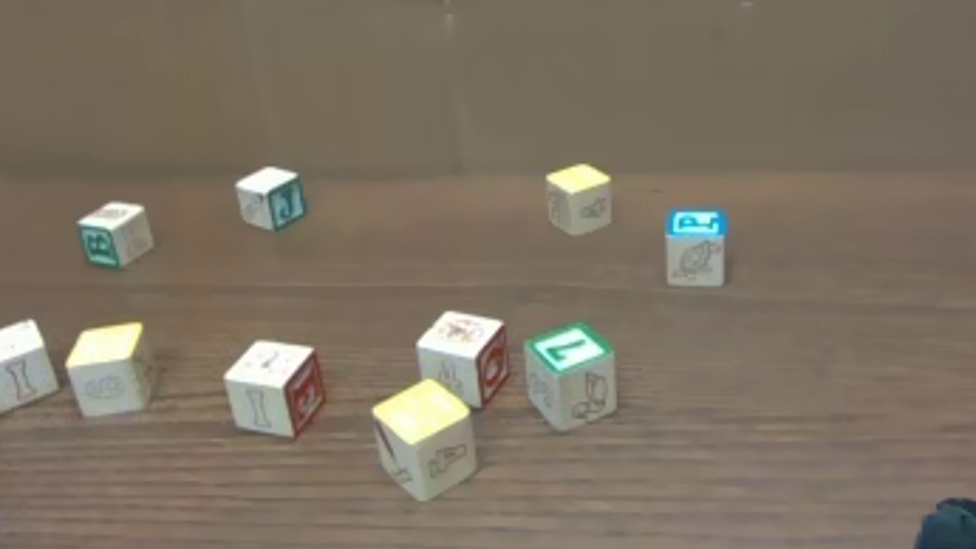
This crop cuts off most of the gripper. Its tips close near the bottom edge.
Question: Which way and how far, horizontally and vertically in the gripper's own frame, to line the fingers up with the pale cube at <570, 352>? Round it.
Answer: right: 4 cm and down: 15 cm

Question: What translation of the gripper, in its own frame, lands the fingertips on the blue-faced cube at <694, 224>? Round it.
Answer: right: 11 cm, down: 14 cm and forward: 36 cm

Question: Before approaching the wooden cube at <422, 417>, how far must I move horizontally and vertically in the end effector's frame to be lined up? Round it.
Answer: left: 2 cm and down: 16 cm

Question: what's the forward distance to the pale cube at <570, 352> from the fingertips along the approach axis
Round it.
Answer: 26 cm

